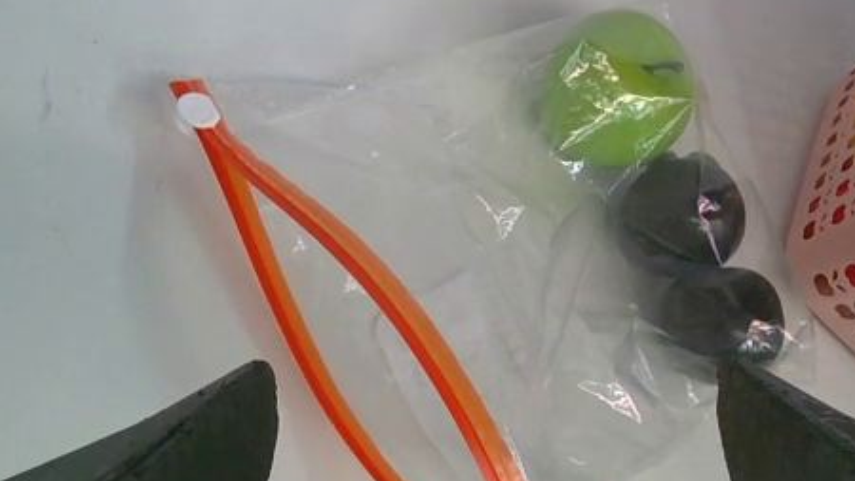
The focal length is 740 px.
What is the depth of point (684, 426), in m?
0.395
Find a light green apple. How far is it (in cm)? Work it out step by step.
Location: (618, 105)
Opposite edges: (605, 164), (636, 13)
Size in the image = sqrt((636 - 605)^2 + (164 - 13)^2) = 154 px
Real size: about 7.5 cm
Depth = focal length * real size / size in the image = 740 * 7.5 / 154 = 36.0 cm
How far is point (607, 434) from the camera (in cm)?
36.6
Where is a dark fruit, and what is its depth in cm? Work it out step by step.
Location: (681, 211)
Opposite edges: (616, 225), (741, 200)
Size in the image = sqrt((741 - 616)^2 + (225 - 200)^2) = 127 px
Real size: about 6.4 cm
Depth = focal length * real size / size in the image = 740 * 6.4 / 127 = 37.3 cm
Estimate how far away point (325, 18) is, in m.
0.351
